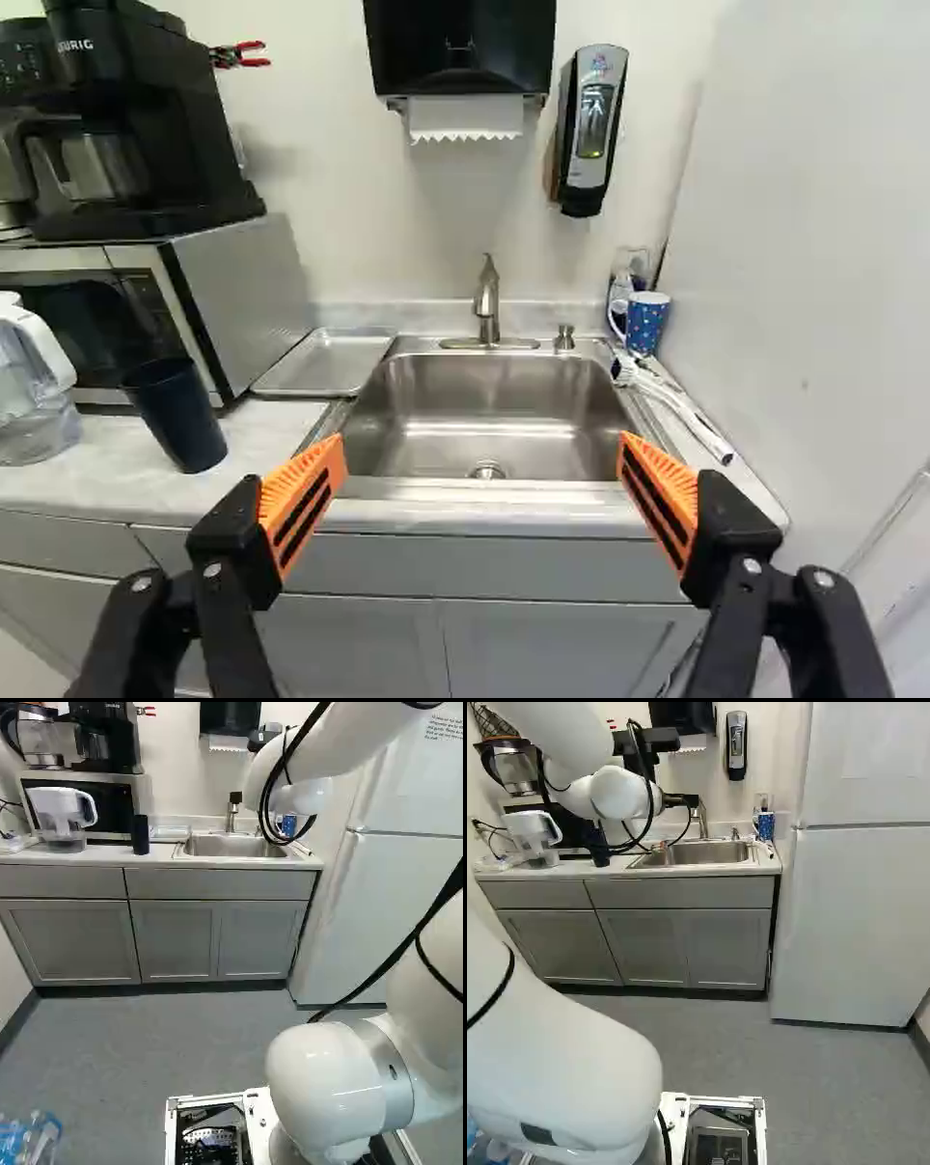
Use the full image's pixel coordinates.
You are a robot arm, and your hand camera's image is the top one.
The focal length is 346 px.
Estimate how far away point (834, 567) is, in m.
0.375
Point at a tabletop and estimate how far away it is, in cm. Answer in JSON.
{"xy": [267, 435], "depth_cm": 59.9}
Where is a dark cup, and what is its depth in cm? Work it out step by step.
Pixel: (175, 420)
Endpoints: (151, 360), (206, 468)
Span in the image = √((206 − 151)² + (468 − 360)²) = 121 px
Actual span ≈ 17.8 cm
Distance from the camera = focal length × actual span ÷ span in the image = 346 × 17.8 ÷ 121 = 50.9 cm
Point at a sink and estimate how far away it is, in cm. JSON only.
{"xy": [487, 413], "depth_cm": 91.4}
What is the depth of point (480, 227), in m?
0.863
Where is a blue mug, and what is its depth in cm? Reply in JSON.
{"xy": [646, 328], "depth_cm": 78.6}
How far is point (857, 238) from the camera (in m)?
0.363
